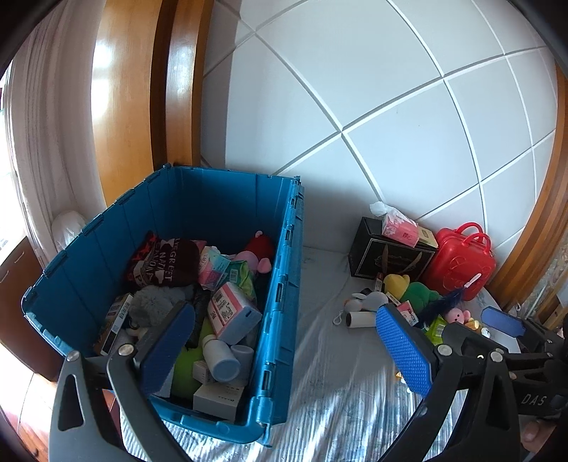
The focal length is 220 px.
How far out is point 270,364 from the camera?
18.4 centimetres

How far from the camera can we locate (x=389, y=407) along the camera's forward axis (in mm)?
364

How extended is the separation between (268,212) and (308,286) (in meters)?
0.257

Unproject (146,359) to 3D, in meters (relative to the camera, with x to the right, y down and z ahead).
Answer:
(-0.053, 0.046, 0.062)

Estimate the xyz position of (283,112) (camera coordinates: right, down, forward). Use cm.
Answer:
(0.1, -38.0, 56.8)

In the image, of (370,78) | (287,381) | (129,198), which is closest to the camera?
(287,381)

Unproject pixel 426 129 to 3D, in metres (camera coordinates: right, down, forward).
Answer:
(0.457, -0.354, 0.518)

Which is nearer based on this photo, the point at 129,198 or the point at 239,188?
the point at 129,198

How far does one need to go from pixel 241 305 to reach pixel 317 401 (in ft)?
0.933

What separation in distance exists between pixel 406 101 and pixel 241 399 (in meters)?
0.847

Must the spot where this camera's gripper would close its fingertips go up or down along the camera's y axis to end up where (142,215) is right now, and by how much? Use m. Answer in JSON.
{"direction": "up", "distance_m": 0.099}

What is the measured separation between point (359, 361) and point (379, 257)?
0.335 m

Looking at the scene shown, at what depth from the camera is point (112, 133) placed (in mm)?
482

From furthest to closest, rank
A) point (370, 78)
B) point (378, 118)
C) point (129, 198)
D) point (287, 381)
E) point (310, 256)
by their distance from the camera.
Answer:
point (310, 256) → point (378, 118) → point (370, 78) → point (129, 198) → point (287, 381)

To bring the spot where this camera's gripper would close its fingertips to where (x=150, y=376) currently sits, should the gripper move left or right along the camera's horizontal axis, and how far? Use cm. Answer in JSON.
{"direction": "left", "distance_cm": 5.2}

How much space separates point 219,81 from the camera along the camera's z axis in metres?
0.518

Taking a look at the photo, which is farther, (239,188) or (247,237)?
(247,237)

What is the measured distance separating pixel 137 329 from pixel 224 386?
0.197m

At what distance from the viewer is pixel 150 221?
0.504 metres

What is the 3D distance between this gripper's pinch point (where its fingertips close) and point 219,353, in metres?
0.258

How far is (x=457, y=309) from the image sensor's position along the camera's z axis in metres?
0.475

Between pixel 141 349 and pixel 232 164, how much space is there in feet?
2.283

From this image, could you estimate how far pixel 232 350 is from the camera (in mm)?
357

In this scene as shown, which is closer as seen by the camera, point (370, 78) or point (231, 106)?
point (370, 78)

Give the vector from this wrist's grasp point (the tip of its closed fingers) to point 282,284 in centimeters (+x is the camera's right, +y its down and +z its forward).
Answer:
(-0.1, 1.9, 13.4)

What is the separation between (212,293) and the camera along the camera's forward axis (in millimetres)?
473

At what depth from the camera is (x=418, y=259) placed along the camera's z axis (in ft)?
2.086
